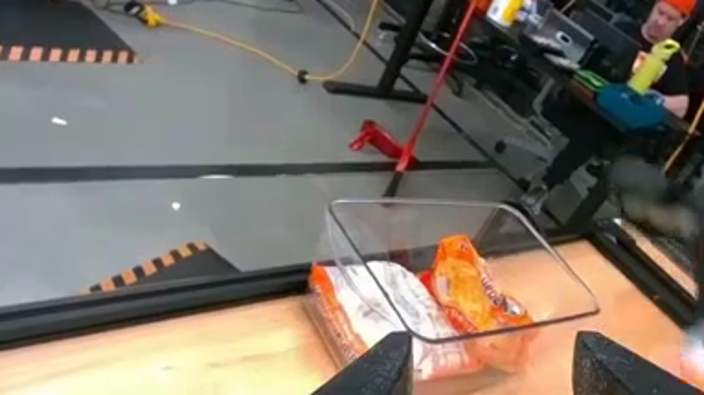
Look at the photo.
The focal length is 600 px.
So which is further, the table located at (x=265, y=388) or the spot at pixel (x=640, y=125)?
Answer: the spot at pixel (x=640, y=125)
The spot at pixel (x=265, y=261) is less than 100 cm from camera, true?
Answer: no
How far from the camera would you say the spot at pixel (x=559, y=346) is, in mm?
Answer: about 618 mm
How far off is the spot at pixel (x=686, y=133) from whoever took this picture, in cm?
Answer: about 210.8 cm
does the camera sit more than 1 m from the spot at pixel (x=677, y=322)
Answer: no
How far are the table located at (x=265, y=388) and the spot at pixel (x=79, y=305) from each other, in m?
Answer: about 0.135 m
